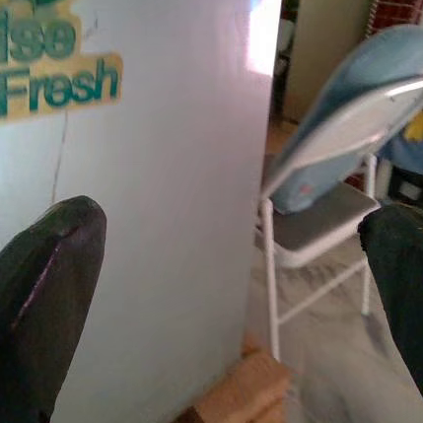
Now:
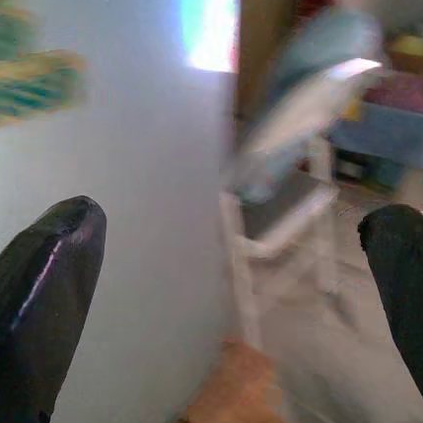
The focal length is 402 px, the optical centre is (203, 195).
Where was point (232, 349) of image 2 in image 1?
[252, 353]
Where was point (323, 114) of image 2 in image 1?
[375, 130]
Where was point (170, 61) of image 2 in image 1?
[209, 66]
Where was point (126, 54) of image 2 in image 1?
[166, 57]
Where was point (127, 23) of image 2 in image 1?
[170, 28]
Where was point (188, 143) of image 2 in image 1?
[222, 146]
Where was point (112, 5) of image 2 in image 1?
[156, 11]
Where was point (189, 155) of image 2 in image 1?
[222, 157]
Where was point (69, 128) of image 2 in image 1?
[105, 121]
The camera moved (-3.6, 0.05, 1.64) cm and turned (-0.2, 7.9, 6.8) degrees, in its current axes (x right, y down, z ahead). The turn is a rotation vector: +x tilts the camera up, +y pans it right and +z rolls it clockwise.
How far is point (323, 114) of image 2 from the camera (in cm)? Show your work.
In image 1: (375, 130)
Lens distortion: small
Corrected for the turn = (375, 130) rotated by (0.2, -7.9, -6.8) degrees = (305, 116)
Disparity in x = 305 - 323 = -18 px
Pixels from centre = 305 - 203 = 102 px
Depth = (focal length * move right - pixels from centre * move ahead) / disparity = (402 * (-3.6) - 102 * 1.64) / (-18) = (-1447.2 - 167.28) / (-18) = -1614.48 / (-18) = 89.7 cm
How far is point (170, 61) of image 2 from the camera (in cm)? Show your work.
In image 1: (209, 66)
Lens distortion: small
Corrected for the turn = (209, 66) rotated by (0.2, -7.9, -6.8) degrees = (138, 67)
Disparity in x = 138 - 170 = -32 px
Pixels from centre = 138 - 203 = -65 px
Depth = (focal length * move right - pixels from centre * move ahead) / disparity = (402 * (-3.6) - (-65) * 1.64) / (-32) = (-1447.2 - (-106.6)) / (-32) = -1340.6 / (-32) = 41.9 cm
